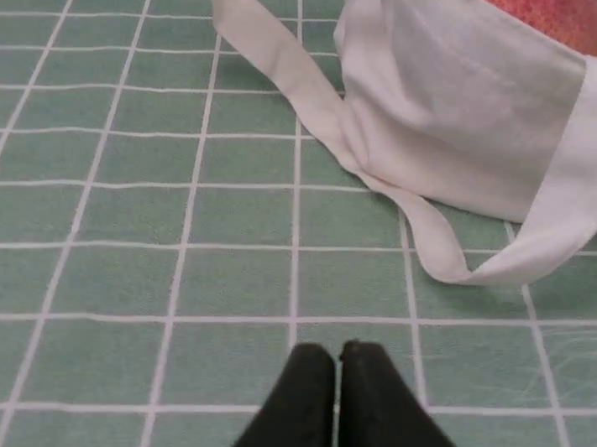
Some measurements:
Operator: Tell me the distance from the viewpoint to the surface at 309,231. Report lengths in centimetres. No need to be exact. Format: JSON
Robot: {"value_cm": 33}
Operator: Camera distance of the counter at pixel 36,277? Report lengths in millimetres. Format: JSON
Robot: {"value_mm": 305}
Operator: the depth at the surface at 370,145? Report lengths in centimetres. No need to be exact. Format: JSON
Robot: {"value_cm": 33}
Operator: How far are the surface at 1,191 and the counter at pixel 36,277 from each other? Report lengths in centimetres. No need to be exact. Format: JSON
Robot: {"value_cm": 6}
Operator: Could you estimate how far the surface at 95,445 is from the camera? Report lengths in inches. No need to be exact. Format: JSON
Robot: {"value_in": 10}
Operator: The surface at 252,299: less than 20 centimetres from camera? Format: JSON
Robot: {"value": false}
